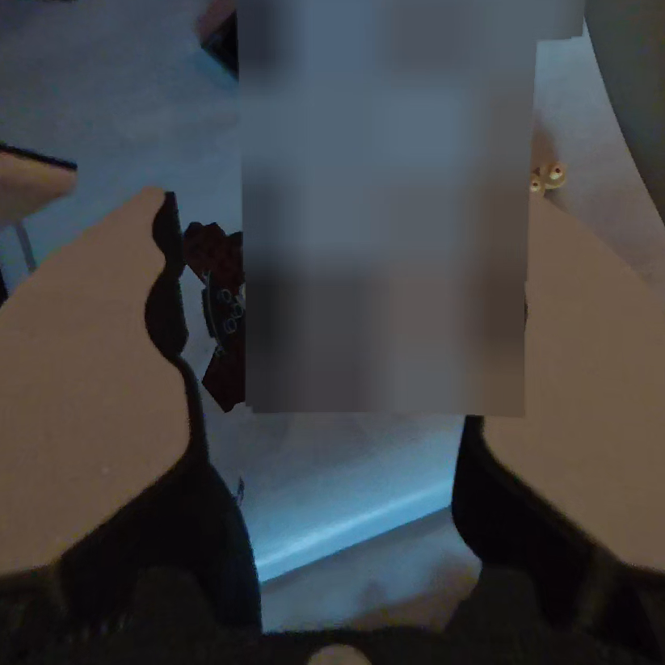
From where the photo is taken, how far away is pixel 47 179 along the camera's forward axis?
123 mm

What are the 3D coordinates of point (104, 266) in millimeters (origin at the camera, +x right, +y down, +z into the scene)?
(-35, -11, 100)

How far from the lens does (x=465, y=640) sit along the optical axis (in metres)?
0.057

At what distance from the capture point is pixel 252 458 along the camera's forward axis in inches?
7.23

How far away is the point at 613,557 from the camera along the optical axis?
0.065m

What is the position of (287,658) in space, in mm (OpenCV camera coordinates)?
(-4, 25, 55)

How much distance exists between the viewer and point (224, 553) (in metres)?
0.183

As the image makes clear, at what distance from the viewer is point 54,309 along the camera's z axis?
0.093 m

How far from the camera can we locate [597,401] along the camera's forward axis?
8.0cm

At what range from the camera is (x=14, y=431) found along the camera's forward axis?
0.253ft

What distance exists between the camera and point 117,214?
111mm
